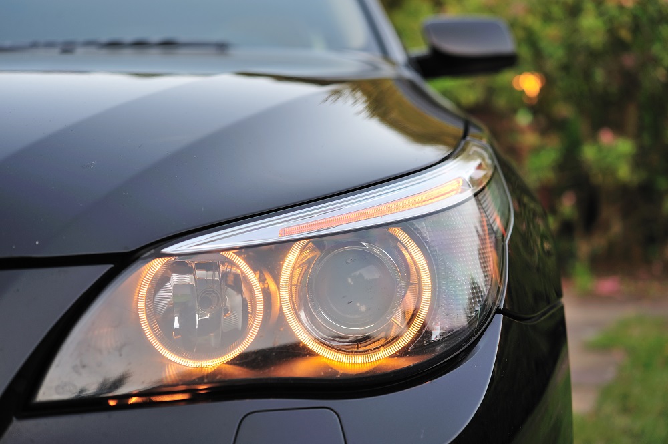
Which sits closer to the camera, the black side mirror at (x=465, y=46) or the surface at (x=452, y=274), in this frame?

surface at (x=452, y=274)

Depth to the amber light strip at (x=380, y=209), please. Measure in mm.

985

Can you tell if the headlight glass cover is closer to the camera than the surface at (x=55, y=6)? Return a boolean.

true

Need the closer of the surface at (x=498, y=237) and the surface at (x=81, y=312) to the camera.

surface at (x=81, y=312)

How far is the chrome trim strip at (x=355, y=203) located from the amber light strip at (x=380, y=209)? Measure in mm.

26

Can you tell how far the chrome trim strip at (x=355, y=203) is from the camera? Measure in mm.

985

